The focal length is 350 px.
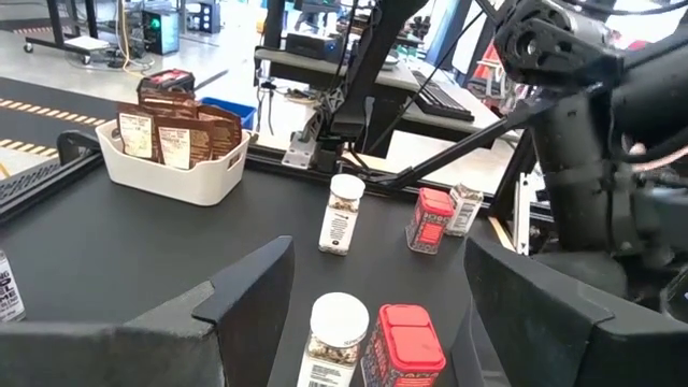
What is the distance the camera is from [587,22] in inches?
9.94

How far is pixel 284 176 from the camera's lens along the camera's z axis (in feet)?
2.171

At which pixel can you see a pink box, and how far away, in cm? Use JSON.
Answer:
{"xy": [403, 344], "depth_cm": 29.0}

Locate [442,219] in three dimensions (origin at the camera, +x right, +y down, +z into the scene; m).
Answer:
(0.141, 0.033, 0.515)

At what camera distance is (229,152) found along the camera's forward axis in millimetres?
549

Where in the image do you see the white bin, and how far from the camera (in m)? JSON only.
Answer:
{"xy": [176, 161], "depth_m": 0.511}

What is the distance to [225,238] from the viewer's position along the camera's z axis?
48.0 cm

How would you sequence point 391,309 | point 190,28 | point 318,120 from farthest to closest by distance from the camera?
point 190,28 → point 318,120 → point 391,309

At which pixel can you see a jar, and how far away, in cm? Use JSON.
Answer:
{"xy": [335, 339], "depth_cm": 25.8}

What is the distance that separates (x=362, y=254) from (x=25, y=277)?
390mm

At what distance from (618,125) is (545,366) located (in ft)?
0.722

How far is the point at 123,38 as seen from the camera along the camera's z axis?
3.809 m

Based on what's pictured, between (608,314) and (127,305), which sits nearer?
(608,314)

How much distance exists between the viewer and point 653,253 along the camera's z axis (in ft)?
0.739

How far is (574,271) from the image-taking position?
200 millimetres

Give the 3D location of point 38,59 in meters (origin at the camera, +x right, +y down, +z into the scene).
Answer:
(-3.070, -1.369, 3.431)

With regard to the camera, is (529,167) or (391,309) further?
(529,167)

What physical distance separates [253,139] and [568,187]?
628 millimetres

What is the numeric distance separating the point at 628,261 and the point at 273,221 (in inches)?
16.81

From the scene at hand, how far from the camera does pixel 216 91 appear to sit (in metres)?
3.517
